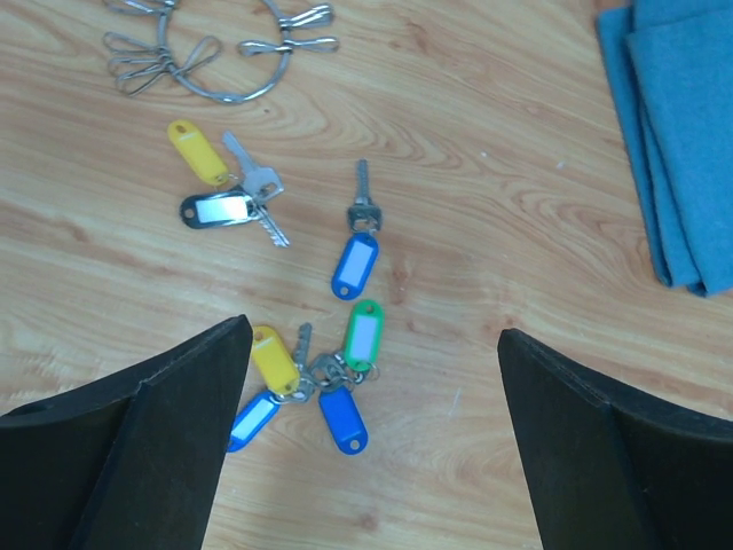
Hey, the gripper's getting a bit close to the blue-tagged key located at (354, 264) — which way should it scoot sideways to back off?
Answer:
Right
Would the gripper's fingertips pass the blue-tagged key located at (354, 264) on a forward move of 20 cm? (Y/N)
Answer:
Y
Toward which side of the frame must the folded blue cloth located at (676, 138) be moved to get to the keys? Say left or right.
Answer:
Left
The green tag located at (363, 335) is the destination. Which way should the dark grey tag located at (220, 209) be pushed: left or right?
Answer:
Right
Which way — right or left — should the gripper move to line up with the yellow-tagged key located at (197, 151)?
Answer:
Left
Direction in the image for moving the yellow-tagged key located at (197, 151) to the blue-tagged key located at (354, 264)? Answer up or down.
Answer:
Down
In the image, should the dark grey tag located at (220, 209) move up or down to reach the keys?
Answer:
Down
